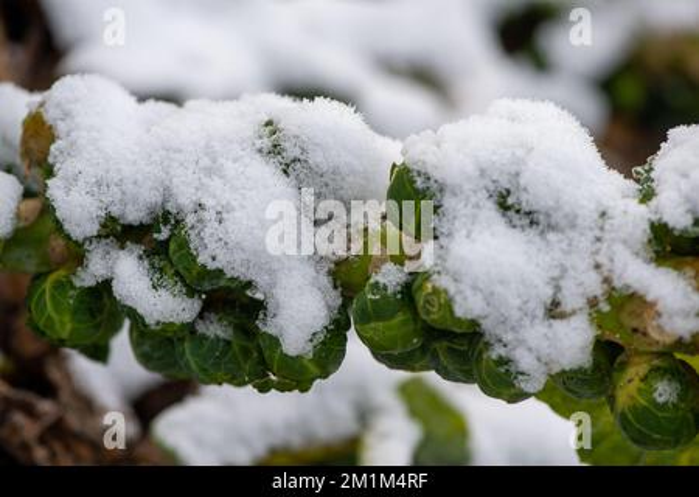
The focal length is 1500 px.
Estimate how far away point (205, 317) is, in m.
0.479
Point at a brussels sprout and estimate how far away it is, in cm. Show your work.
Position in the image: (73, 311)
Opposite edges: (28, 294), (120, 328)
Size in pixels = √((120 − 28)² + (328 − 294)²) = 98 px
Physical size ≈ 3.2 cm
Depth = focal length × physical size ÷ size in pixels = 1500 × 3.2 ÷ 98 = 49.0 cm
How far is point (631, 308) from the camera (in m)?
0.431
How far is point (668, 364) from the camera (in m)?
0.437
